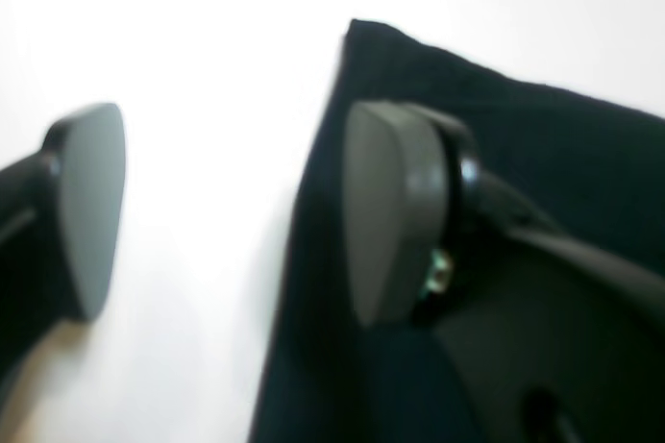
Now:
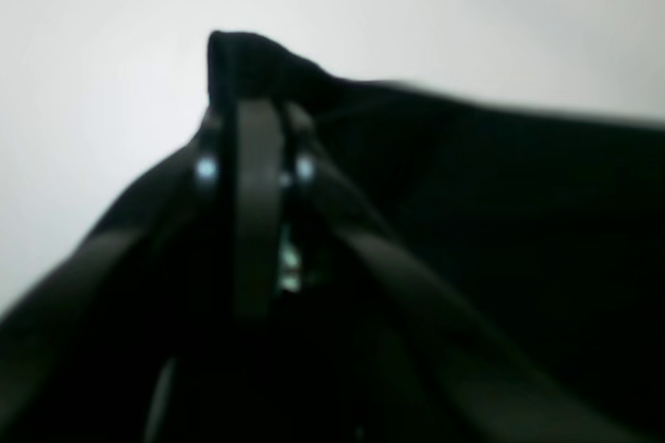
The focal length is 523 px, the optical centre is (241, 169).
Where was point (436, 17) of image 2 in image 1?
[646, 39]
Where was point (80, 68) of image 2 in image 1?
[289, 17]
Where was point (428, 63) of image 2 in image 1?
[634, 82]
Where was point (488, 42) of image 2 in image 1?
out of view
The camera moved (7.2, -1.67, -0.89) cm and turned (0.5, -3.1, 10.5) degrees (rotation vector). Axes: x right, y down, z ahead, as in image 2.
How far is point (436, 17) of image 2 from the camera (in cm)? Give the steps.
Match in image 1: (646, 39)
Lens distortion: small
Corrected for the turn = (646, 39) rotated by (-0.5, 3.1, -10.5) degrees = (660, -39)
Disparity in x = 660 - 436 = 224 px
Pixels from centre = 660 - 241 = 419 px
Depth = (focal length × move right - pixels from centre × move ahead) / disparity = (523 × 7.2 - 419 × (-0.89)) / 224 = (3765.6 - (-372.91)) / 224 = 4138.51 / 224 = 18.5 cm
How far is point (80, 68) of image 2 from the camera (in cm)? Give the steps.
Match in image 1: (289, 17)
Lens distortion: small
Corrected for the turn = (289, 17) rotated by (-0.5, 3.1, -10.5) degrees = (289, 12)
Disparity in x = 289 - 80 = 209 px
Pixels from centre = 289 - 241 = 48 px
Depth = (focal length × move right - pixels from centre × move ahead) / disparity = (523 × 7.2 - 48 × (-0.89)) / 209 = (3765.6 - (-42.72)) / 209 = 3808.32 / 209 = 18.2 cm
